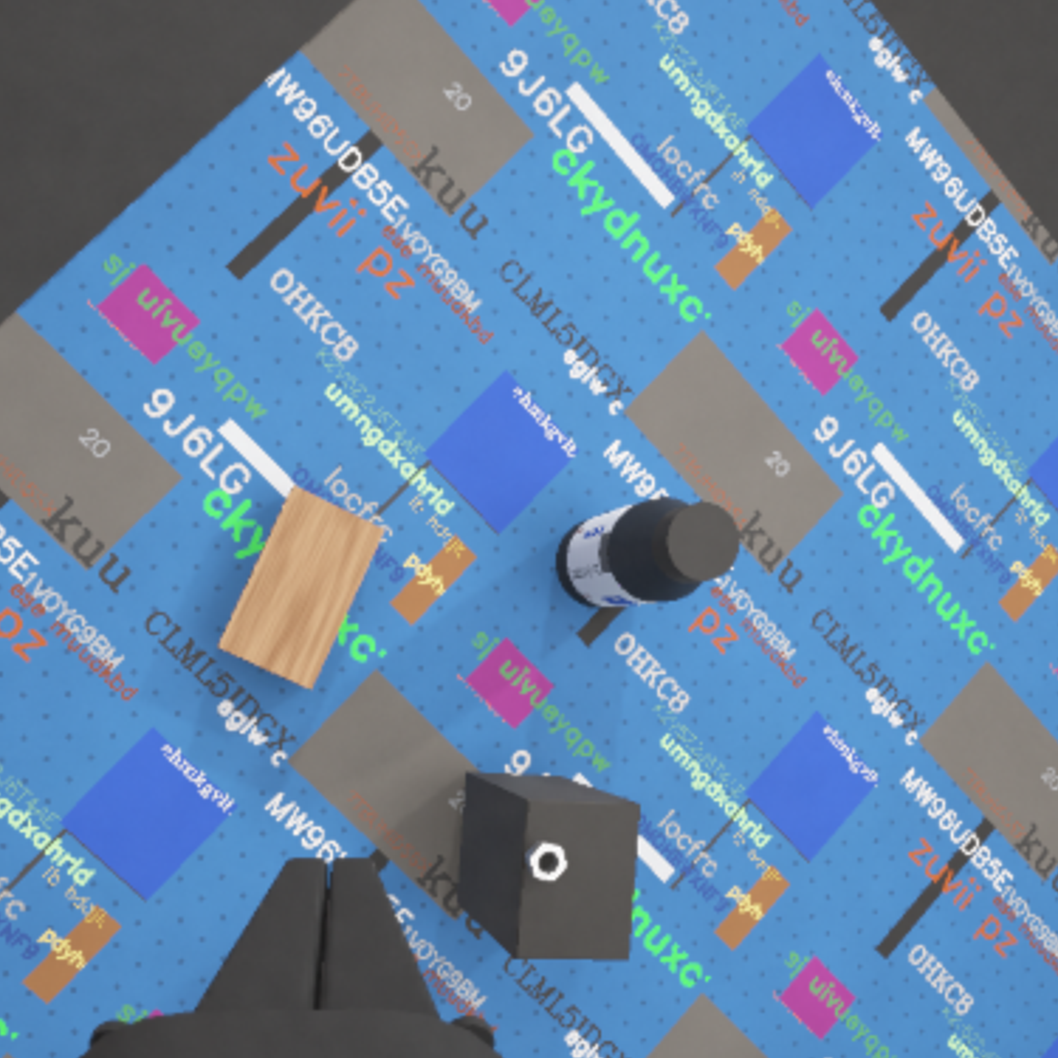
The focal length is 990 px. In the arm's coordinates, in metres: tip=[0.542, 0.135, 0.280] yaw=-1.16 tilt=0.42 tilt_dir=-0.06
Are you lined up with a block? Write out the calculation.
Block: pixel (300, 588)
Where the gripper would land: (239, 729)
Gap right in the picture ≈ 0.026 m
Gap up in the picture ≈ 0.062 m
Picture right, in the arm's axes = (cos(yaw), sin(yaw)) = (cos(-1.16), sin(-1.16)) = (0.399, -0.917)
Picture up, in the arm's axes = (-sin(yaw), cos(yaw)) = (0.917, 0.399)
Move = gap right · picture right + gap up · picture up = 0.026 · (0.399, -0.917) + 0.062 · (0.917, 0.399) = (0.067, 0.001) m
Target = tip + move = (0.542, 0.135) + (0.067, 0.001) = (0.609, 0.136) m
Length of the move = √(0.067² + 0.001²) = 0.067 m
Lined up (within 0.02 m)? 0.067 ≥ 0.02, so no
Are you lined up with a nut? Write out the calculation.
Nut: pixel (554, 867)
Where the gripper would land: (239, 729)
Gap right in the picture ≈ 0.114 m
Gap up in the picture ≈ -0.049 m
Picture right, in the arm's axes = (cos(yaw), sin(yaw)) = (cos(-1.16), sin(-1.16)) = (0.399, -0.917)
Picture up, in the arm's axes = (-sin(yaw), cos(yaw)) = (0.917, 0.399)
Move = gap right · picture right + gap up · picture up = 0.114 · (0.399, -0.917) + (-0.049) · (0.917, 0.399) = (0.001, -0.124) m
Target = tip + move = (0.542, 0.135) + (0.001, -0.124) = (0.543, 0.011) m
Length of the move = √(0.001² + (-0.124)²) = 0.124 m
Lined up (within 0.02 m)? 0.124 ≥ 0.02, so no
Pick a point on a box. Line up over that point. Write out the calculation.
Box: pixel (582, 884)
Where the gripper would land: (239, 729)
Gap right in the picture ≈ 0.127 m
Gap up in the picture ≈ -0.056 m
Picture right, in the arm's axes = (cos(yaw), sin(yaw)) = (cos(-1.16), sin(-1.16)) = (0.399, -0.917)
Picture up, in the arm's axes = (-sin(yaw), cos(yaw)) = (0.917, 0.399)
Move = gap right · picture right + gap up · picture up = 0.127 · (0.399, -0.917) + (-0.056) · (0.917, 0.399) = (-0.001, -0.139) m
Target = tip + move = (0.542, 0.135) + (-0.001, -0.139) = (0.541, -0.004) m
Length of the move = √((-0.001)² + (-0.139)²) = 0.139 m
Lined up before the move (within 0.02 m)? 0.139 ≥ 0.02, so no
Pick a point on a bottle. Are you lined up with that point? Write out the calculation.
Bottle: pixel (647, 551)
Where the gripper would land: (239, 729)
Gap right in the picture ≈ 0.156 m
Gap up in the picture ≈ 0.073 m
Picture right, in the arm's axes = (cos(yaw), sin(yaw)) = (cos(-1.16), sin(-1.16)) = (0.399, -0.917)
Picture up, in the arm's axes = (-sin(yaw), cos(yaw)) = (0.917, 0.399)
Move = gap right · picture right + gap up · picture up = 0.156 · (0.399, -0.917) + 0.073 · (0.917, 0.399) = (0.129, -0.114) m
Target = tip + move = (0.542, 0.135) + (0.129, -0.114) = (0.671, 0.021) m
Length of the move = √(0.129² + (-0.114)²) = 0.172 m
Lined up (within 0.02 m)? 0.172 ≥ 0.02, so no
